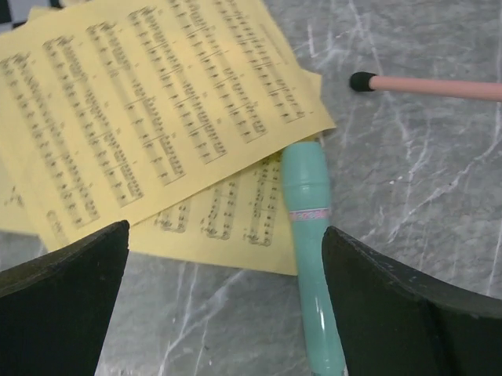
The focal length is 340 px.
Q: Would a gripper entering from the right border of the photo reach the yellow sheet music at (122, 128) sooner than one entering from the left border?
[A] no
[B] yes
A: [A] no
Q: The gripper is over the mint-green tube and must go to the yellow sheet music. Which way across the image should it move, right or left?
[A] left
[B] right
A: [A] left
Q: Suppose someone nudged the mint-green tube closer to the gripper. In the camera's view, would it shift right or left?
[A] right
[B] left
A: [B] left
